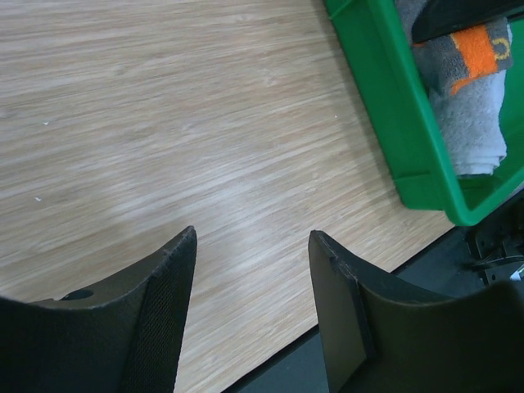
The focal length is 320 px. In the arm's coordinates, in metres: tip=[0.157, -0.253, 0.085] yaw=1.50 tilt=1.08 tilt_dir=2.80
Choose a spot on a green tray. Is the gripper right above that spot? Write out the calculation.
Green tray: pixel (368, 26)
Spot straight below the gripper: (207, 239)
Gap right in the picture ≈ 0.109 m
Gap up in the picture ≈ 0.161 m
Picture right, in the arm's axes = (cos(yaw), sin(yaw)) = (cos(1.50), sin(1.50)) = (0.071, 0.997)
Picture up, in the arm's axes = (-sin(yaw), cos(yaw)) = (-0.997, 0.071)
Move = gap right × picture right + gap up × picture up = 0.109 × (0.071, 0.997) + 0.161 × (-0.997, 0.071) = (-0.153, 0.120) m
Goal = tip + move = (0.157, -0.253) + (-0.153, 0.120) = (0.004, -0.133) m
Length of the move = √((-0.153)² + 0.120²) = 0.194 m
Lined up (within 0.02 m)? 0.194 ≥ 0.02, so no
